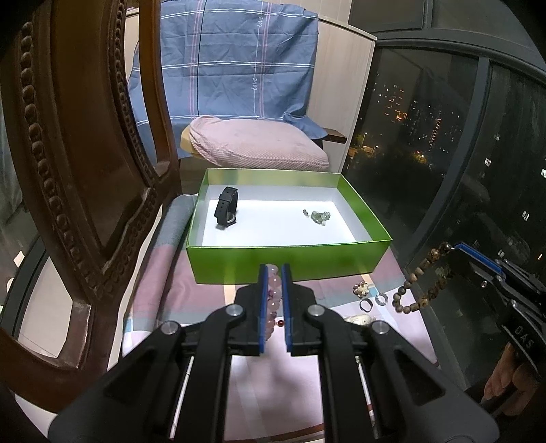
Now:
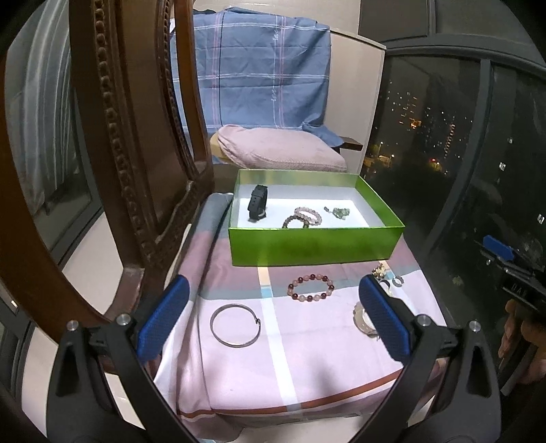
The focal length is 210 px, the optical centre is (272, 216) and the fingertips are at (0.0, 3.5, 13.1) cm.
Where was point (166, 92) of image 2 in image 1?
[114, 87]
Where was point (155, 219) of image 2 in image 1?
[99, 244]
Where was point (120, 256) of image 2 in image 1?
[67, 289]
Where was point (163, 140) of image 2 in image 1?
[109, 146]
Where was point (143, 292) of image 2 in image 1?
[93, 330]
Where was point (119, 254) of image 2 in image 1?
[66, 287]
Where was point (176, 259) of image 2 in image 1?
[133, 279]
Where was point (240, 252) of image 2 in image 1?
[202, 270]
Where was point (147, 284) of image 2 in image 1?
[96, 321]
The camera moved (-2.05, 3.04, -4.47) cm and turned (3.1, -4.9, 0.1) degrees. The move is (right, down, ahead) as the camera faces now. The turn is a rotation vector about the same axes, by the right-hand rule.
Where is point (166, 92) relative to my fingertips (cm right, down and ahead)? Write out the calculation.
In image 1: (114, 87)
Lens distortion: too large to triangulate
Estimated depth ~ 21.3 cm
Right of the camera ~ -14.0 cm
Down from the camera ~ -16.3 cm
Offset = (right, down, depth) - fingertips = (-14.0, -16.3, 21.3) - (0.0, 3.5, 13.1) = (-14.0, -19.8, 8.2) cm
Is that point where the fingertips would close? no
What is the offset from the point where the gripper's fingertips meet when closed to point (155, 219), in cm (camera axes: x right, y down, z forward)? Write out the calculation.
In image 1: (99, 244)
Lens distortion: too large to triangulate
Estimated depth ~ 19.8 cm
Right of the camera ~ -12.5 cm
Down from the camera ~ 0.3 cm
Offset = (right, down, depth) - fingertips = (-12.5, 0.3, 19.8) - (0.0, 3.5, 13.1) = (-12.5, -3.2, 6.7) cm
Is that point where the fingertips would close? no
